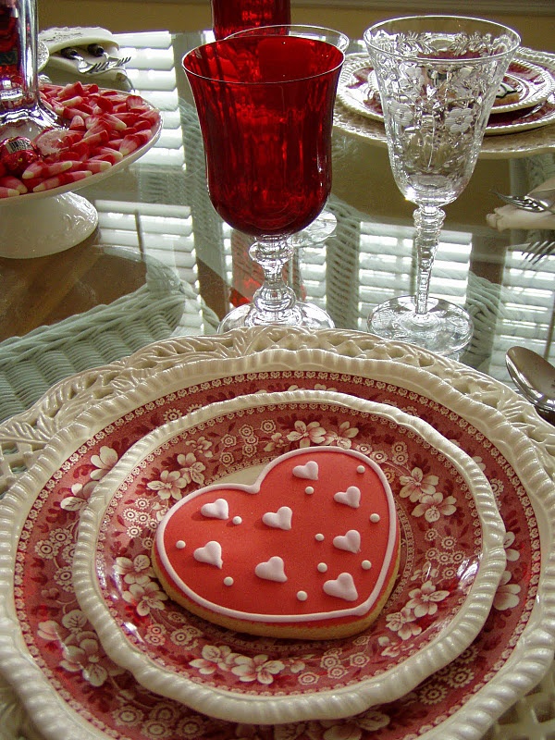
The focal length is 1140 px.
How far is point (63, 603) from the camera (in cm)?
51.0
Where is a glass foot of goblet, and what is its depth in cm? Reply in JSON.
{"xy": [280, 319], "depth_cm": 74.5}
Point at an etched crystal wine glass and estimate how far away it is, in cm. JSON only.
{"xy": [433, 146], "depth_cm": 68.1}
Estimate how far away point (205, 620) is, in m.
0.51
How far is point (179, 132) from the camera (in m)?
1.01
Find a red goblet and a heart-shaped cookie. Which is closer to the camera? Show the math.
Red goblet: at (266, 152), depth ≈ 65.3 cm
Heart-shaped cookie: at (286, 547), depth ≈ 51.4 cm
Compare the depths: 51.4 < 65.3
Closer: heart-shaped cookie
